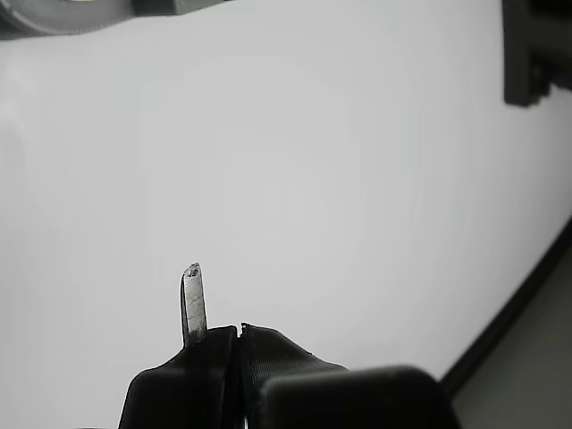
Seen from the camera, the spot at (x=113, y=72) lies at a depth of 20 cm.
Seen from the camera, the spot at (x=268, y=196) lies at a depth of 29 cm.
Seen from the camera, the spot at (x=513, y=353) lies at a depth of 73 cm.
